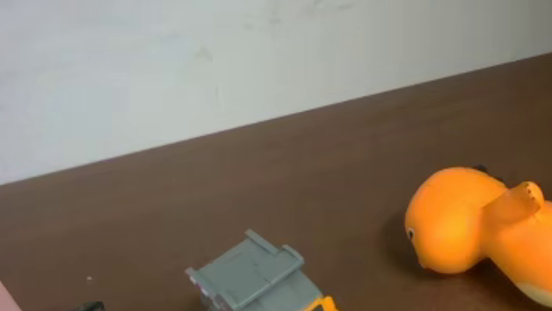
Q1. Estimate depth: point (160, 100). Answer in a sentence.
A1. Point (160, 100) is at a depth of 63.7 centimetres.

Q2. Between point (48, 299) and point (133, 207), which is further from where the shot was taken? Answer in a sentence.
A2. Of point (133, 207) and point (48, 299), the one with the larger depth is point (133, 207).

Q3. What's the z-distance of point (237, 163) from the camera? Answer in a sentence.
A3. Point (237, 163) is at a depth of 56.3 centimetres.

Q4. How far is point (48, 299) away from point (237, 163)? Answer in a sentence.
A4. A string stretched from point (48, 299) to point (237, 163) would measure 21.3 centimetres.

Q5. What's the distance from my viewpoint to point (171, 261)? Answer in a sentence.
A5. The z-distance from the camera to point (171, 261) is 43.4 centimetres.

